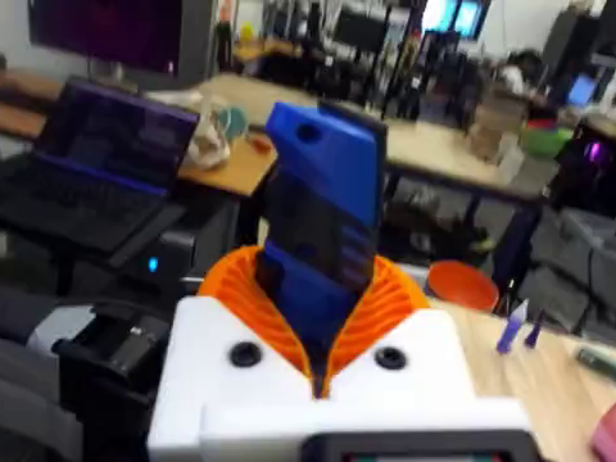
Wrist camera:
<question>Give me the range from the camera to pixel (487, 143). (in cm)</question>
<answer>It's roughly 236 cm from the lens.</answer>
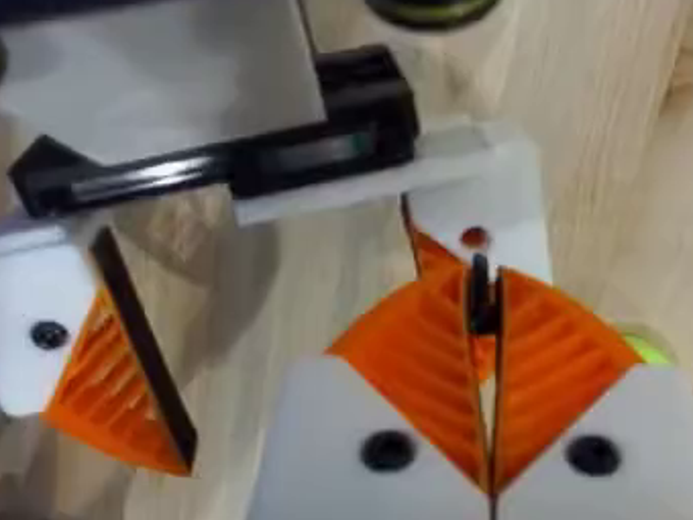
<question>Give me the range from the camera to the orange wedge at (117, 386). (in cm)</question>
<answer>It's roughly 25 cm from the lens.</answer>
